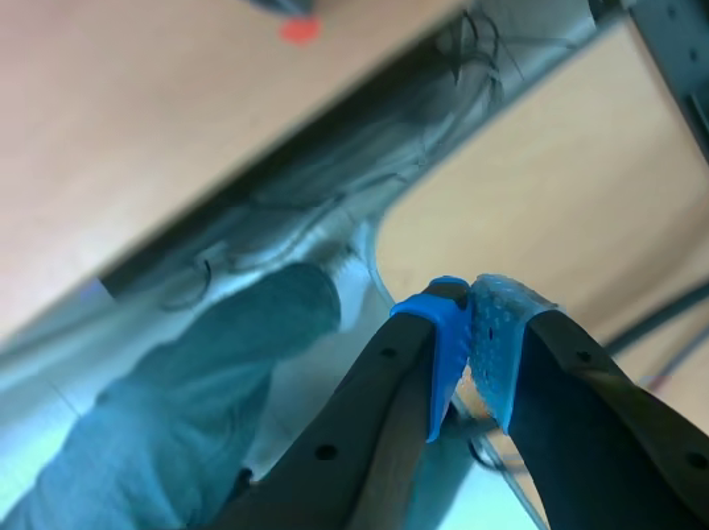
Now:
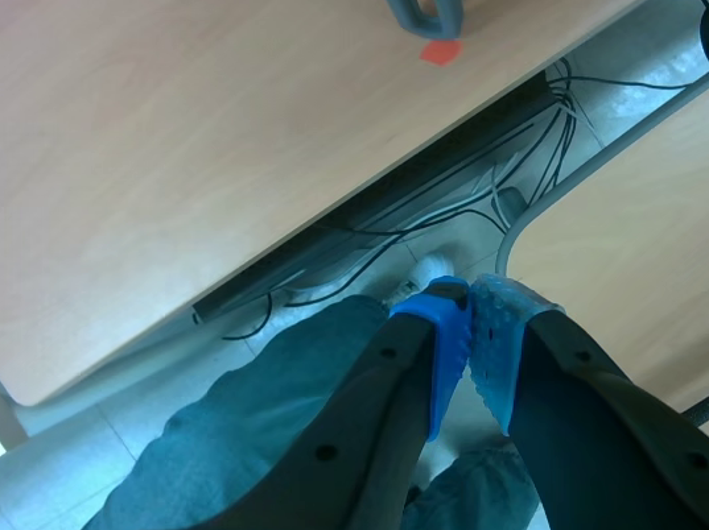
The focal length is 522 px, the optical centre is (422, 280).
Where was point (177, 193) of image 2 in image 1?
[47, 179]
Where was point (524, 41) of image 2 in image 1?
[383, 19]
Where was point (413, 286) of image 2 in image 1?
[352, 252]
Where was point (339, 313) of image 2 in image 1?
[278, 280]
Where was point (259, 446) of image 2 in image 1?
[189, 416]
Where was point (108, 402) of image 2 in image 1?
[57, 373]
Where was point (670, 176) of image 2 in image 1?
[527, 156]
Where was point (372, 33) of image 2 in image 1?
[230, 11]
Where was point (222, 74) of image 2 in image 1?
[79, 55]
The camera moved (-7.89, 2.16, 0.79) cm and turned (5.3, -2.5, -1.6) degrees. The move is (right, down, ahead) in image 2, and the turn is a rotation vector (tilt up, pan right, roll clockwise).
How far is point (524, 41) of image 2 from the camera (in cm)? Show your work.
Same point in image 1: (383, 19)
Lens distortion: small
Without the rotation = (383, 19) rotated by (-5.3, 2.5, 1.6) degrees = (413, 77)
Disparity in x = 413 − 524 = -111 px
Pixels from centre = 413 − 422 = -9 px
Depth = (focal length × move right − pixels from centre × move ahead) ÷ disparity = (522 × (-7.89) − (-9) × 0.79) ÷ (-111) = (-4118.58 − (-7.11)) ÷ (-111) = -4111.47 ÷ (-111) = 37.0 cm
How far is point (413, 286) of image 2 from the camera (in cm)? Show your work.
Same point in image 1: (352, 252)
Lens distortion: small
Without the rotation = (352, 252) rotated by (-5.3, 2.5, 1.6) degrees = (375, 299)
Disparity in x = 375 − 413 = -38 px
Pixels from centre = 375 − 422 = -47 px
Depth = (focal length × move right − pixels from centre × move ahead) ÷ disparity = (522 × (-7.89) − (-47) × 0.79) ÷ (-38) = (-4118.58 − (-37.13)) ÷ (-38) = -4081.45 ÷ (-38) = 107.4 cm
